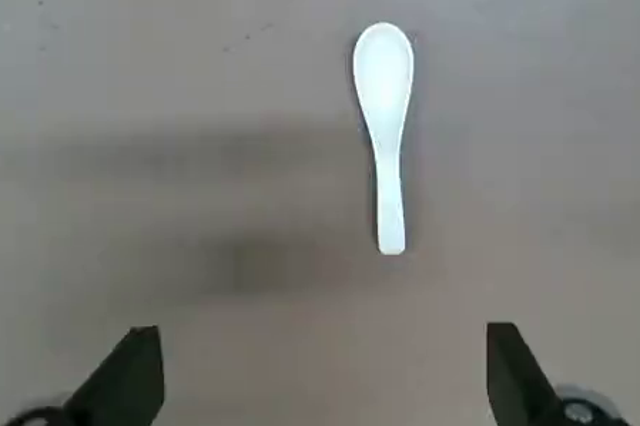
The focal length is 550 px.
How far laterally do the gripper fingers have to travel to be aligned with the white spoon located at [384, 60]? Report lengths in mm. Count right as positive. 23
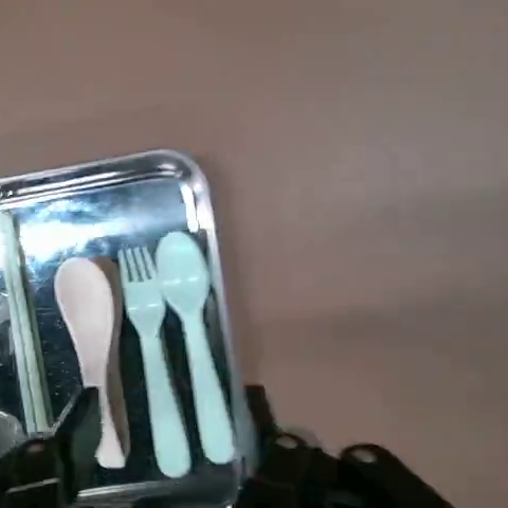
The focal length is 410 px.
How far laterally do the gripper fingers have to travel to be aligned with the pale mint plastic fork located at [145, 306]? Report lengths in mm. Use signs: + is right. -26
